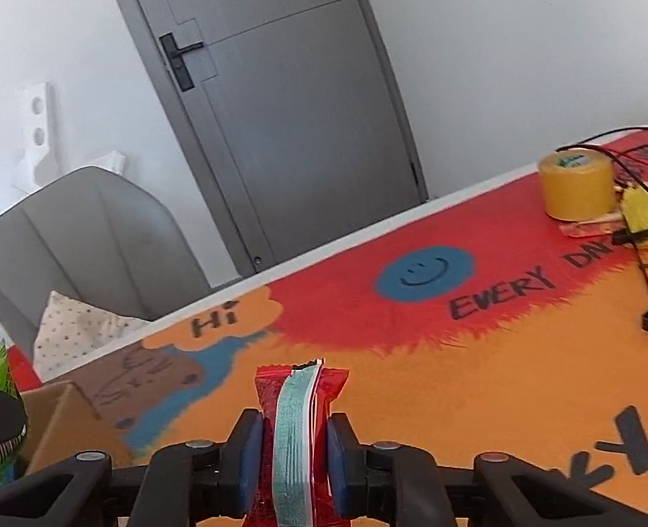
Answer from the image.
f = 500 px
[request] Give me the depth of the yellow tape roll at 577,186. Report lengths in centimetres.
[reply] The camera is 43.0 cm from the yellow tape roll at 577,186.
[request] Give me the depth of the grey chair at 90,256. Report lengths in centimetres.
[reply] The camera is 91.2 cm from the grey chair at 90,256.
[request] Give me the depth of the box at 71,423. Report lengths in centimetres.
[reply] The camera is 27.0 cm from the box at 71,423.
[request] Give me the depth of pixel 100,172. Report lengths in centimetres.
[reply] The camera is 93.0 cm from pixel 100,172.
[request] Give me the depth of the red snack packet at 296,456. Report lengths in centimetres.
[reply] The camera is 10.9 cm from the red snack packet at 296,456.
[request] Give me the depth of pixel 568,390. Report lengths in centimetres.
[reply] The camera is 28.6 cm from pixel 568,390.
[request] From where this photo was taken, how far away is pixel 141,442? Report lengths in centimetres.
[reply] I'd say 37.4 cm.
